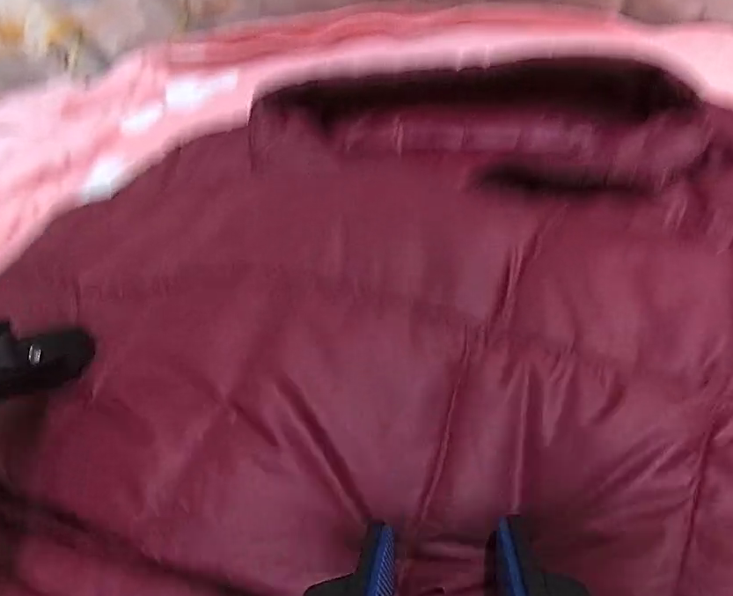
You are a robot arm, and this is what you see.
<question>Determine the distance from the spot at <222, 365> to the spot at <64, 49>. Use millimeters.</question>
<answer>595 millimeters.</answer>
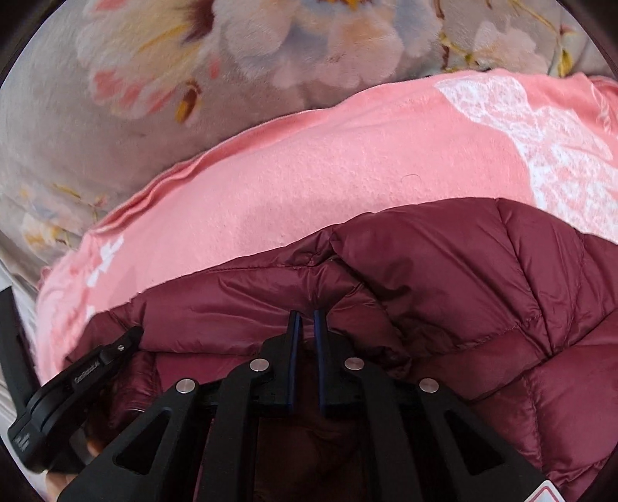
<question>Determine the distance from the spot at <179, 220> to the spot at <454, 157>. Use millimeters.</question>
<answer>260 millimeters.</answer>
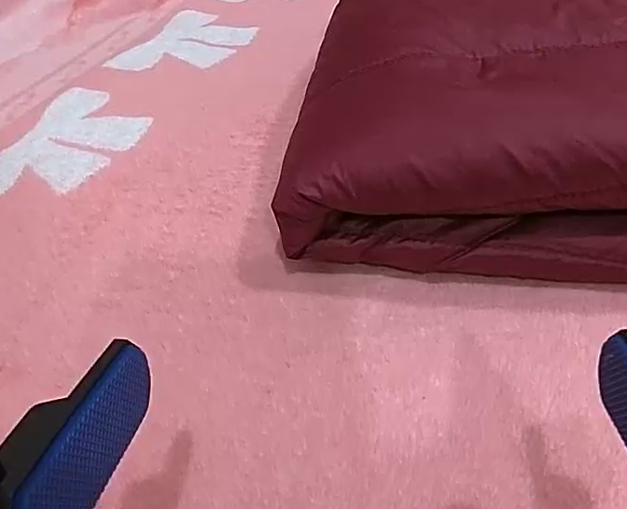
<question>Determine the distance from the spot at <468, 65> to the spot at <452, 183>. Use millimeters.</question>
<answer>48 millimeters.</answer>
